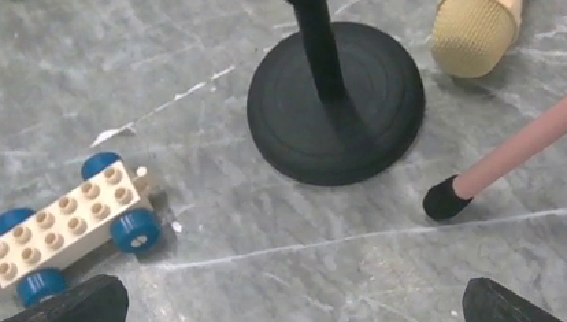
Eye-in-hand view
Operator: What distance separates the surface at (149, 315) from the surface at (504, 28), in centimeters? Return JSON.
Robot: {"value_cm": 26.1}
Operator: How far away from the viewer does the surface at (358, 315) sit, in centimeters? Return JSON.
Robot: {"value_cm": 32.0}
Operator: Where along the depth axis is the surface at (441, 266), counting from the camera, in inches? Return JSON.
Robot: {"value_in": 12.6}
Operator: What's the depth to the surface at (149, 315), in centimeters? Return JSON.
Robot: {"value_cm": 34.7}
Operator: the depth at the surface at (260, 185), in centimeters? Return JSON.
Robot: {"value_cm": 36.7}
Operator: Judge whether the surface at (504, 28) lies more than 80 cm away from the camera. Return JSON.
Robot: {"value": false}
